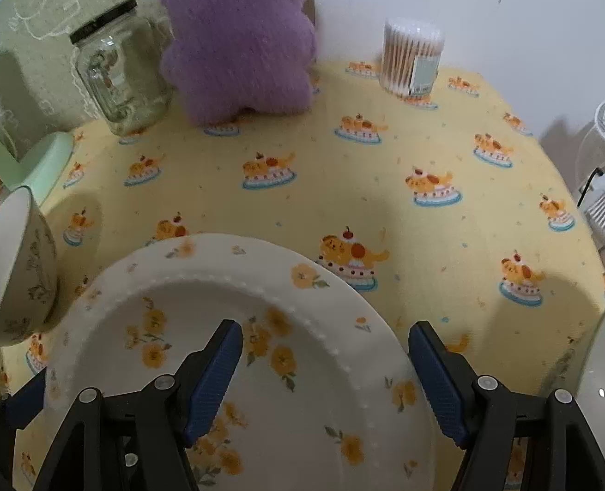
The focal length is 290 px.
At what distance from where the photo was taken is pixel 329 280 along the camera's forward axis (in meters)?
0.121

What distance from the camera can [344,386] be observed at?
0.102m

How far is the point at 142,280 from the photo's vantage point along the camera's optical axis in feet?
0.430

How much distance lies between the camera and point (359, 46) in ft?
0.872

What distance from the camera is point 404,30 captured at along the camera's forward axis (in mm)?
181

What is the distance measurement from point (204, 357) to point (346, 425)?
0.063 metres

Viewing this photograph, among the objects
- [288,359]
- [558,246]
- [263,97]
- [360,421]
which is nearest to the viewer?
[360,421]

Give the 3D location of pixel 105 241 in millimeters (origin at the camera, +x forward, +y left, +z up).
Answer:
(183, 154, 4)

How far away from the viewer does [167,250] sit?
0.448 feet

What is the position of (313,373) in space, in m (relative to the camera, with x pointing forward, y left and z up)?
(0.113, -0.004, -0.054)

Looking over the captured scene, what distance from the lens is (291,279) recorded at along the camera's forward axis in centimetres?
12.2

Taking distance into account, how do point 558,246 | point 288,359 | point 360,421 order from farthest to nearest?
point 558,246, point 288,359, point 360,421

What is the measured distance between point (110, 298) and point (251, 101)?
0.180 meters

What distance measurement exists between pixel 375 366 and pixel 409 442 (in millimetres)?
35

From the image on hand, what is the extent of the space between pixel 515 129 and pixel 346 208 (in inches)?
8.17

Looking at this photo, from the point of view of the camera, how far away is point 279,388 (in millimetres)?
120

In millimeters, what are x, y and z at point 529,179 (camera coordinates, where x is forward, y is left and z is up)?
(177, -187, 57)

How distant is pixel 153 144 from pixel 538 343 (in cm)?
34.1

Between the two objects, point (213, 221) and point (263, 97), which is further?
point (263, 97)

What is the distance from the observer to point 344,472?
0.294 feet

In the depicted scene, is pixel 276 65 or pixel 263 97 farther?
pixel 263 97

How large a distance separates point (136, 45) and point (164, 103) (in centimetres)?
7.6

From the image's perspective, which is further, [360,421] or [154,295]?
[154,295]
